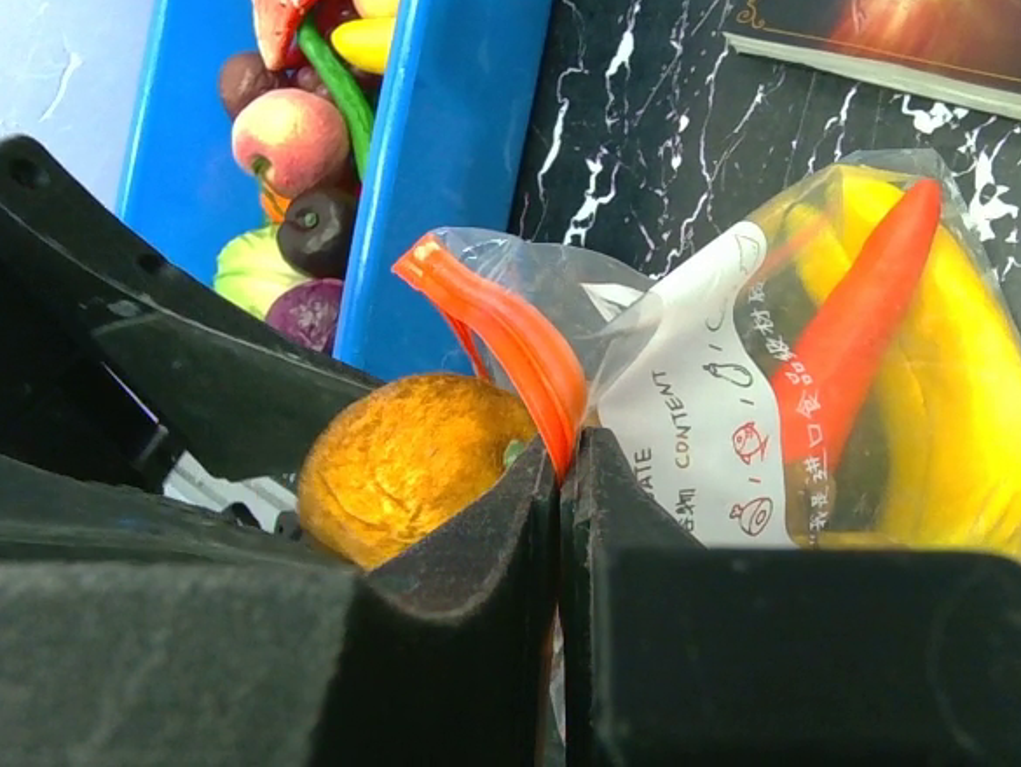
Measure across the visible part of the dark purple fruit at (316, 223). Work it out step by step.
True size ~ 5.5 cm
Edges: (308, 274), (322, 188)
Size in pixels = sqrt((322 - 308)**2 + (274 - 188)**2) = 87 px
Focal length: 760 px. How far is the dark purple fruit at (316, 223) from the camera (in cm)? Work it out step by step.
Depth = focal length * true size / size in pixels = 760 * 5.5 / 87 = 48.0 cm
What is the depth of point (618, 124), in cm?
44.8
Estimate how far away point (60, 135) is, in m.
0.594
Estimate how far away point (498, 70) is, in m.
0.444
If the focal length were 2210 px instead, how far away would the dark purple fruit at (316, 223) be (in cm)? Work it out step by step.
Depth = focal length * true size / size in pixels = 2210 * 5.5 / 87 = 139.7 cm
